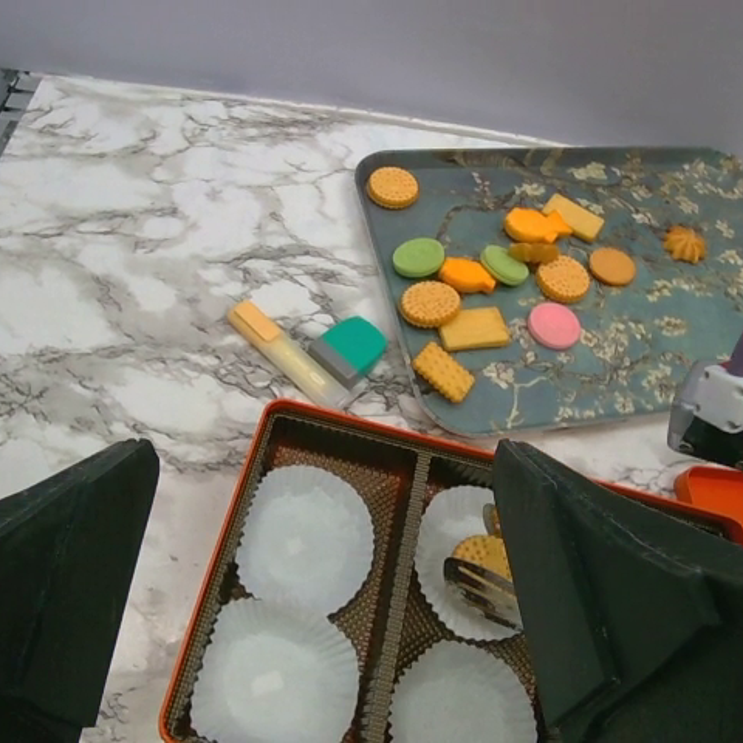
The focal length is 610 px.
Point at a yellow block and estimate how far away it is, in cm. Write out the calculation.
Location: (584, 223)
Endpoints: (547, 203), (598, 232)
Apparent size = √((598 - 547)² + (232 - 203)²) = 59 px
Real size ≈ 5.5 cm
Depth = focal length · real size / apparent size = 610 · 5.5 / 59 = 56.9 cm
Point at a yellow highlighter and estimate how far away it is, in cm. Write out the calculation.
Location: (246, 318)
Endpoints: (234, 307), (341, 405)
Apparent size = √((341 - 234)² + (405 - 307)²) = 145 px
Real size ≈ 11.5 cm
Depth = focal length · real size / apparent size = 610 · 11.5 / 145 = 48.4 cm
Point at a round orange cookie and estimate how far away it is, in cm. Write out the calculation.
Location: (564, 279)
Endpoints: (547, 263), (580, 297)
Apparent size = √((580 - 547)² + (297 - 263)²) = 47 px
Real size ≈ 4.2 cm
Depth = focal length · real size / apparent size = 610 · 4.2 / 47 = 54.5 cm
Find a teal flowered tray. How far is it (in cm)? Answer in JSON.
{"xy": [683, 313], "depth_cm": 54.6}
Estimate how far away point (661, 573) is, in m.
0.072
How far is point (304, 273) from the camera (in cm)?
51.7
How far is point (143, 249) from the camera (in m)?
0.507
